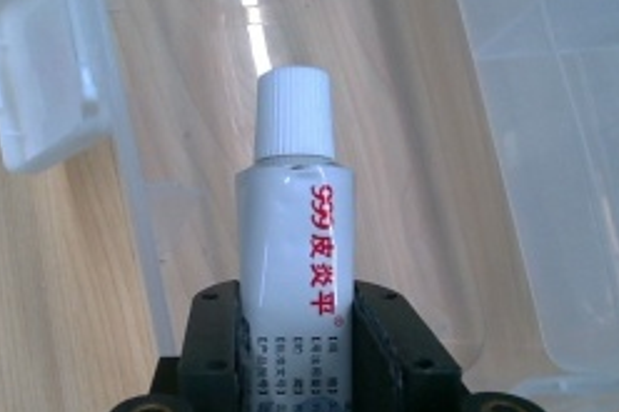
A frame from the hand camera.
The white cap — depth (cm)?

9.8 cm

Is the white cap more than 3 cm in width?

no

